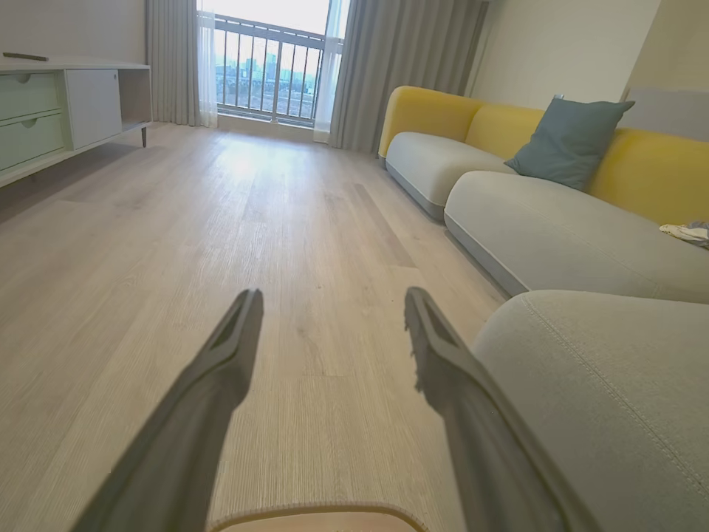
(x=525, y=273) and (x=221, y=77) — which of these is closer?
(x=525, y=273)

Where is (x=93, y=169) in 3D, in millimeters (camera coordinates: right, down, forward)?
(-1309, -483, 1731)

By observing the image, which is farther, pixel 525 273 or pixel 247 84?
pixel 247 84

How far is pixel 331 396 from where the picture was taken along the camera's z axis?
2.579ft

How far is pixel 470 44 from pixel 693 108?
2375 millimetres

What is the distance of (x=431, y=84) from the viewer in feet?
11.312

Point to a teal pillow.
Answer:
[569, 140]

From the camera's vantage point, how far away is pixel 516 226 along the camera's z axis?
1.305 metres

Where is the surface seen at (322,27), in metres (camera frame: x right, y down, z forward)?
(-0.295, -2.175, 3.187)

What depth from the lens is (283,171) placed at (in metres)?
2.337

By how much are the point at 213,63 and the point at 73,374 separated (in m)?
3.110

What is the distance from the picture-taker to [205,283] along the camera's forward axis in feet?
3.506

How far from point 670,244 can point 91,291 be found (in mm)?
1621

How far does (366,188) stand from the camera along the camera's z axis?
7.661 ft

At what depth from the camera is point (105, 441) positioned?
60.3 centimetres

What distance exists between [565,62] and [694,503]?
9.023ft

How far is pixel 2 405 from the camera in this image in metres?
0.615

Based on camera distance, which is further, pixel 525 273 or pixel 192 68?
pixel 192 68
